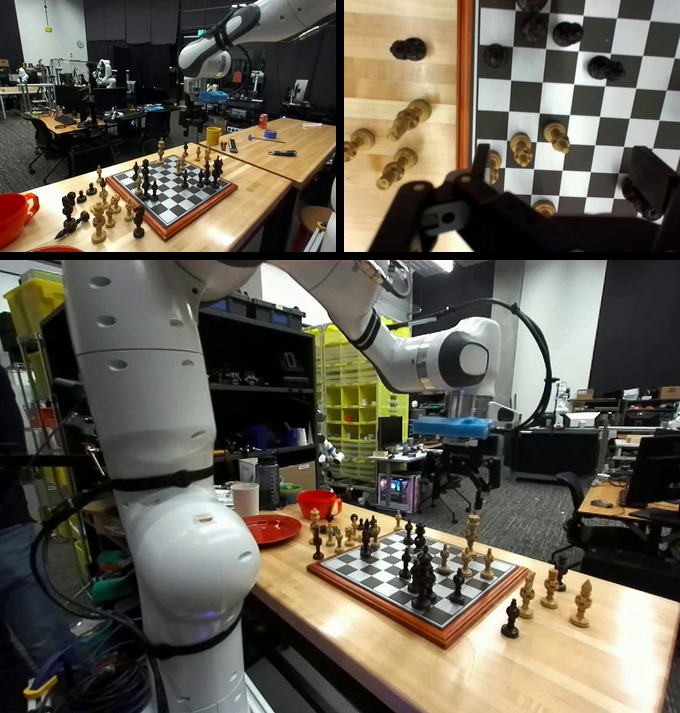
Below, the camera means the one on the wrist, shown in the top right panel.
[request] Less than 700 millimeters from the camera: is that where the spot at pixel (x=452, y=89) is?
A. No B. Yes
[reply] B
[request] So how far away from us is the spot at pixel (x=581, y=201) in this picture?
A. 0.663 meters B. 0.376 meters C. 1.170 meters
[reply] B
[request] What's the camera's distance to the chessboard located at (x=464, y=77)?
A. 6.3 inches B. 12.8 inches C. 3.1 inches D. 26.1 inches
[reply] B
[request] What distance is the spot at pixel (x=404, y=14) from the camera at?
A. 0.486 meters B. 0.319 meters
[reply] B
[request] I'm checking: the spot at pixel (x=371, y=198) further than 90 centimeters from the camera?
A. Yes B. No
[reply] B
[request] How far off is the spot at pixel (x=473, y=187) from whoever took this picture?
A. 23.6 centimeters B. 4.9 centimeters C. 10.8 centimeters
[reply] C
